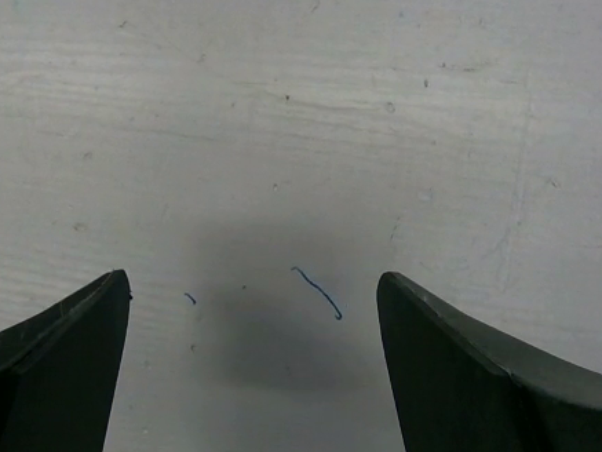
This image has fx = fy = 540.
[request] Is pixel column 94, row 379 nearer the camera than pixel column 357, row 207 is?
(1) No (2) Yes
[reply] 2
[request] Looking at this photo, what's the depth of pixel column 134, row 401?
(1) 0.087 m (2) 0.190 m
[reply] 2
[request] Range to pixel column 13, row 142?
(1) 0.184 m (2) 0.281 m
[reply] 1
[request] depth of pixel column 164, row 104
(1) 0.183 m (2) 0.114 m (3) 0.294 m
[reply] 1
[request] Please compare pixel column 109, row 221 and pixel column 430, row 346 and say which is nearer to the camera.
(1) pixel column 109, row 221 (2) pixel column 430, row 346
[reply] 2
